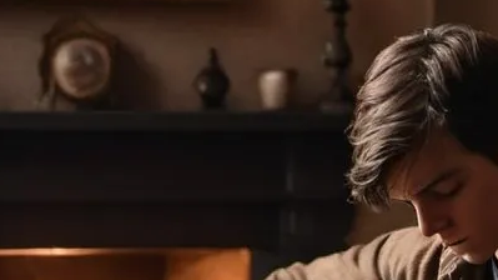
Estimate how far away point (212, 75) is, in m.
3.43
